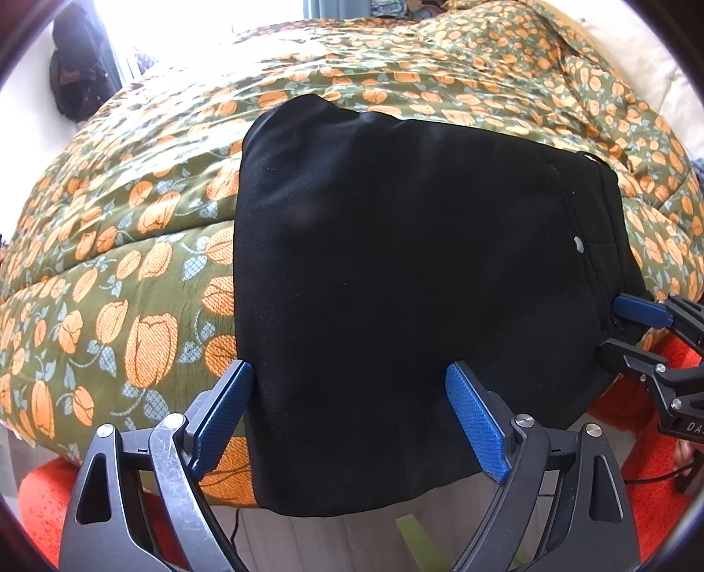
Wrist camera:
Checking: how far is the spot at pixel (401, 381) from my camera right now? The depth is 112mm.
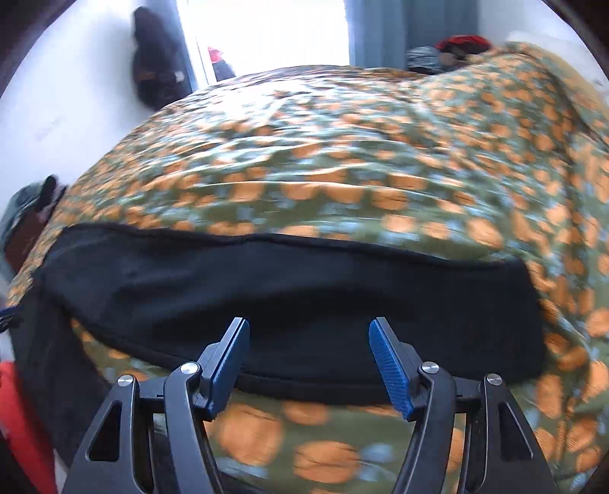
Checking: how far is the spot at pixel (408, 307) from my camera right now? The depth is 193mm.
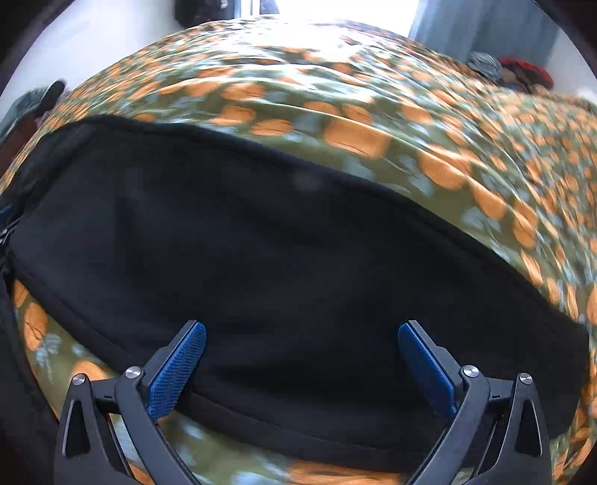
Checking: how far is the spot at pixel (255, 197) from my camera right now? The depth is 138mm.
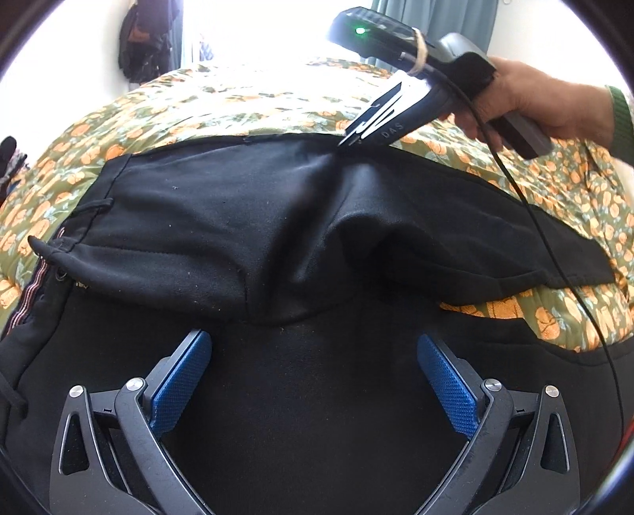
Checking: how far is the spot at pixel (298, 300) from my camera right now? The depth is 124mm.
